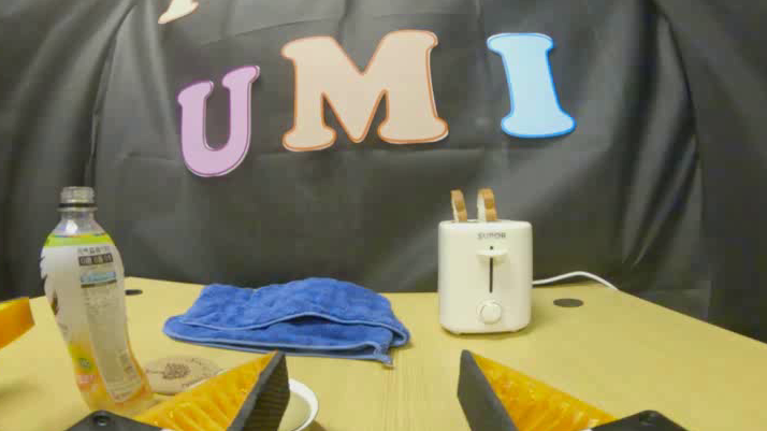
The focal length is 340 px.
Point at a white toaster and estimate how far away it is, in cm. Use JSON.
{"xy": [486, 276], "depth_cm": 41.9}
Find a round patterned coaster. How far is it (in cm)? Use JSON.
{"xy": [179, 371], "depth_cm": 28.3}
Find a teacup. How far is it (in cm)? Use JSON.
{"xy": [298, 418], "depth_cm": 16.9}
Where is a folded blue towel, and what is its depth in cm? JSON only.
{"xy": [290, 317], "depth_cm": 41.7}
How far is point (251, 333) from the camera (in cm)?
40.1
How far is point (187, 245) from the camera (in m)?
0.856
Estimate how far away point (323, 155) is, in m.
0.789
